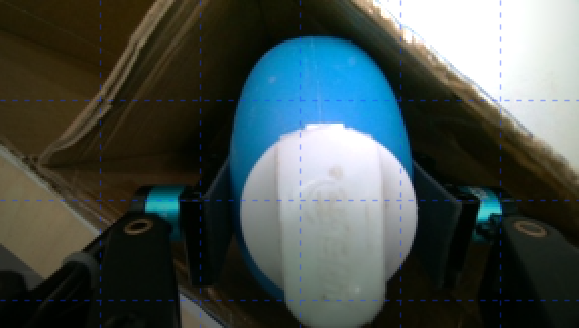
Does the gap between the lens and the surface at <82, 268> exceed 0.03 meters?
Yes.
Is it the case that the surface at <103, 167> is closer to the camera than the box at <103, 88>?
No.
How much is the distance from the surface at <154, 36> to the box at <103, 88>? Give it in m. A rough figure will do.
Looks like 0.02 meters.
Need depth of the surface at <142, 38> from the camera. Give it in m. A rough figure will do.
The camera is 0.08 meters from the surface at <142, 38>.
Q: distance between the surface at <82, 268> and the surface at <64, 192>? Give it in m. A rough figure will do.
Close to 0.04 meters.
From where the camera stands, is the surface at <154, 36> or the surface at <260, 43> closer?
The closer one is the surface at <154, 36>.
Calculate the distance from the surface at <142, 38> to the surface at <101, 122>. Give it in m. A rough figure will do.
Around 0.03 meters, point to point.
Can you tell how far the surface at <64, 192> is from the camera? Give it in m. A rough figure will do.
Estimated at 0.09 meters.
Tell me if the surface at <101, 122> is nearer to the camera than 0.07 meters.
No.
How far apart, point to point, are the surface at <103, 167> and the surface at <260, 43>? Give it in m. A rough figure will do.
Approximately 0.11 meters.
